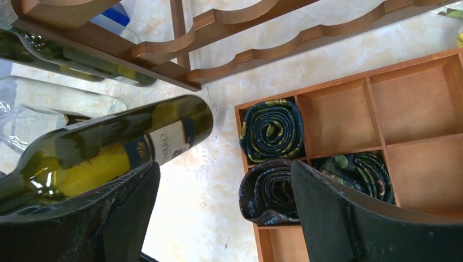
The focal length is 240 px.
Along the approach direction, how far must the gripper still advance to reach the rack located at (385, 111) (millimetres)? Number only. 133
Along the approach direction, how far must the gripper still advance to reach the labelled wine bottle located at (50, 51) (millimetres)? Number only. 205
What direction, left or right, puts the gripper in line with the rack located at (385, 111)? right
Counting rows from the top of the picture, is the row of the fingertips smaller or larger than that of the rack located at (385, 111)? larger
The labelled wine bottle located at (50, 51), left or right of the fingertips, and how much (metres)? left: 0.238
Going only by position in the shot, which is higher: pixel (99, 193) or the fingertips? the fingertips
